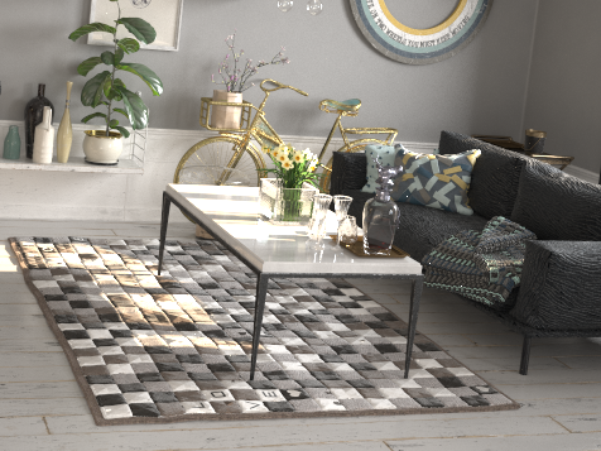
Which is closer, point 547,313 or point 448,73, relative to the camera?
point 547,313

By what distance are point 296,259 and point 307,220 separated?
615mm

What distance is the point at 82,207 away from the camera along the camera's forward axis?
692cm

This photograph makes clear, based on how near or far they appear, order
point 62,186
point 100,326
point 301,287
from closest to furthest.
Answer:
point 100,326 → point 301,287 → point 62,186

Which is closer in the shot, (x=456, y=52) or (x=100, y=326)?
(x=100, y=326)

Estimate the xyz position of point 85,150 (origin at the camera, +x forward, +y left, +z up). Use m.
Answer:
(6.63, 1.29, 0.44)

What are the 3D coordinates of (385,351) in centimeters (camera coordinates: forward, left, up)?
(518, -38, -56)

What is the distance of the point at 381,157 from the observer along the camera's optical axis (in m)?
6.78

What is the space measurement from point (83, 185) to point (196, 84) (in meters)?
0.95

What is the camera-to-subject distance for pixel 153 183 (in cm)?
707

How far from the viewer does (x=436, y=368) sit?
198 inches

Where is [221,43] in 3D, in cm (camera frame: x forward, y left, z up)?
(701, 50, 115)

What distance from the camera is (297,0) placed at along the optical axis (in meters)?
7.13

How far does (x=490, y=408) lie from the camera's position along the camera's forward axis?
4.67 metres

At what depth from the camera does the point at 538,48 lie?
307 inches

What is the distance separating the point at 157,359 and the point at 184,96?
270cm

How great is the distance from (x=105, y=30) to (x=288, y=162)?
200cm

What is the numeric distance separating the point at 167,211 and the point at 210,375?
1.40 meters

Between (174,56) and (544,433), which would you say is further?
(174,56)

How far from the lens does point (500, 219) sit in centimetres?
576

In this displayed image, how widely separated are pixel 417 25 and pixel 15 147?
2.81 metres

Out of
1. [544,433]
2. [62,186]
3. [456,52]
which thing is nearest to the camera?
[544,433]

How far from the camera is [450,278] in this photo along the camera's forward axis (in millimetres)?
5503
